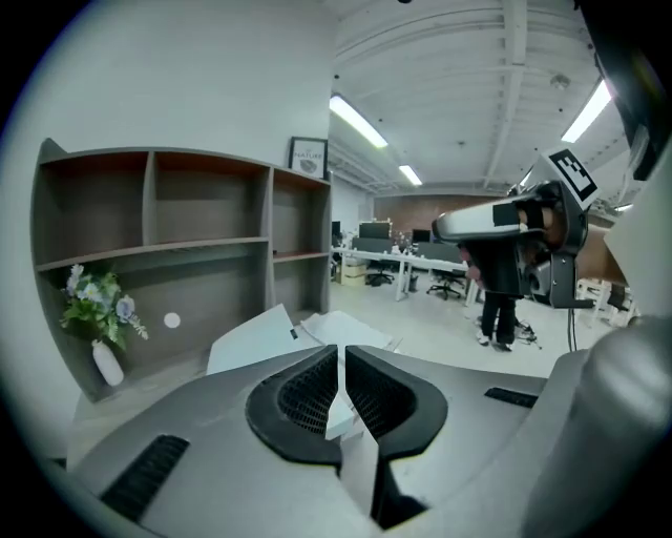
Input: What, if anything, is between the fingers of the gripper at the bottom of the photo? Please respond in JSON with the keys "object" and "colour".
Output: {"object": "thin, flat piece of unidentified material", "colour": "white"}
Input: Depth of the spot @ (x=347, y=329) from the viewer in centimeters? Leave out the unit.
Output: 57.3
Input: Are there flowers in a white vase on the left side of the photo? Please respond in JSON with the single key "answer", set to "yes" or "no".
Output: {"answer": "yes"}
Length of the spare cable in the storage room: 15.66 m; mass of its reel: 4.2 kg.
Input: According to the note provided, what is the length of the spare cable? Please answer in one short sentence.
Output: The spare cable is 15.66 m long.
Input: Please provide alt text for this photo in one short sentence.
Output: A robotic gripper faces a grey shelving unit beside an open office with desks and chairs.
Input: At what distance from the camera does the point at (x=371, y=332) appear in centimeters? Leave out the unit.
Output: 54.9
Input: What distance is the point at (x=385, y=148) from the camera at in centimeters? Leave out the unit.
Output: 275.9
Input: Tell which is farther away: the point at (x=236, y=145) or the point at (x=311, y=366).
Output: point at (x=236, y=145)
